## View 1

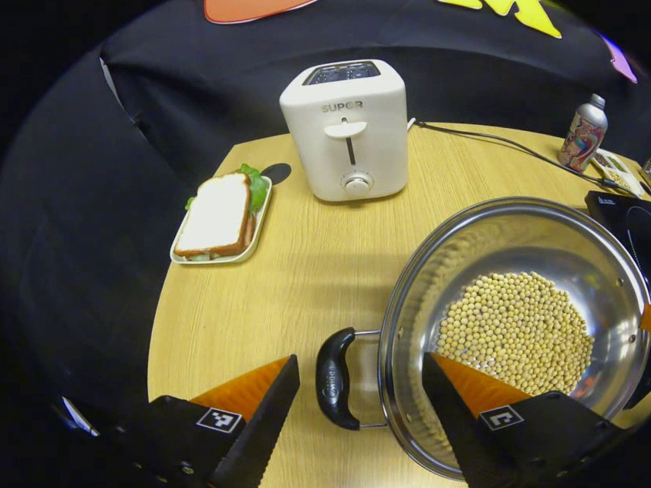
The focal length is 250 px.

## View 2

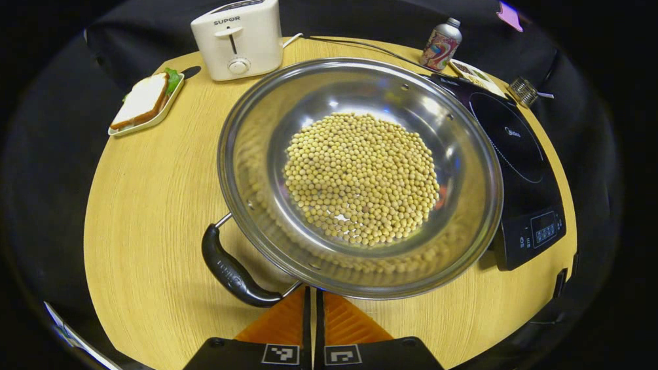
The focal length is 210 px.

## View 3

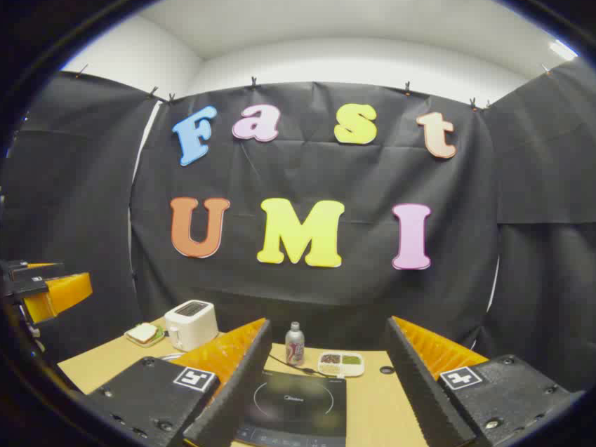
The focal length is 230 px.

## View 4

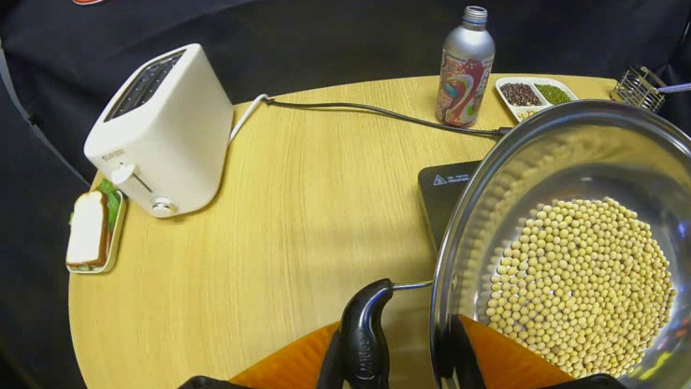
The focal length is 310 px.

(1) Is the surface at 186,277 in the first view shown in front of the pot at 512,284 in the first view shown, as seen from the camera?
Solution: No
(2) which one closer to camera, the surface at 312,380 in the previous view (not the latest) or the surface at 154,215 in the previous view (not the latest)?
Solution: surface at 312,380 in the previous view (not the latest)
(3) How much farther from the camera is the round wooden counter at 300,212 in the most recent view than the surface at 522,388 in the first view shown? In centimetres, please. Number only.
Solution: 21.7
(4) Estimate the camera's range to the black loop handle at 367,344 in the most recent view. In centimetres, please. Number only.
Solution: 11.3
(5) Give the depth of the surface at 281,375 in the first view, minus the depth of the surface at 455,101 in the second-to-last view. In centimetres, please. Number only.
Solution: -72.9
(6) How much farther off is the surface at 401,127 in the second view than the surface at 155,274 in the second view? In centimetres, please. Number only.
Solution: 9.9
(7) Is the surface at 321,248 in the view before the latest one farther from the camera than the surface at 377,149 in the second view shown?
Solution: Yes
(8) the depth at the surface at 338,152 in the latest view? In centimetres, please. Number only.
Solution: 38.5
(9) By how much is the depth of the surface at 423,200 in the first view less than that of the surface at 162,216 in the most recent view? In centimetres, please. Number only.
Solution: 6.9
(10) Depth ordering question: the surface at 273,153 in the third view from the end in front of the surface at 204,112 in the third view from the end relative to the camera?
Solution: Yes
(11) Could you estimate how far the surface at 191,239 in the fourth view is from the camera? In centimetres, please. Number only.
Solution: 33.6
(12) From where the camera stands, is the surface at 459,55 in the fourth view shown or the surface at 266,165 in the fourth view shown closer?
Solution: surface at 459,55 in the fourth view shown
